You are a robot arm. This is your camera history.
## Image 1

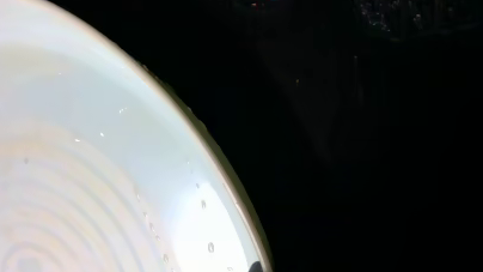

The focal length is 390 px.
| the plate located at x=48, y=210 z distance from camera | 5 in |
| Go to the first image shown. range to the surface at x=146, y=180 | 4 in |
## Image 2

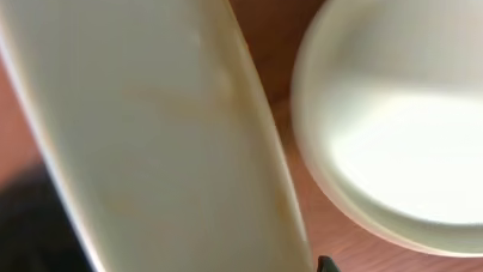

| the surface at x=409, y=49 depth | 9 in |
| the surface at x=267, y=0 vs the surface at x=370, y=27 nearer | the surface at x=370, y=27 |
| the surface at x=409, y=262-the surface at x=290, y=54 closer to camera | the surface at x=409, y=262 |
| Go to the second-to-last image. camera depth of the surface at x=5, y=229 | 5 in |
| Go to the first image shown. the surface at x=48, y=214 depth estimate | 5 in |
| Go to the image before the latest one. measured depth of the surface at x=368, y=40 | 3 in |
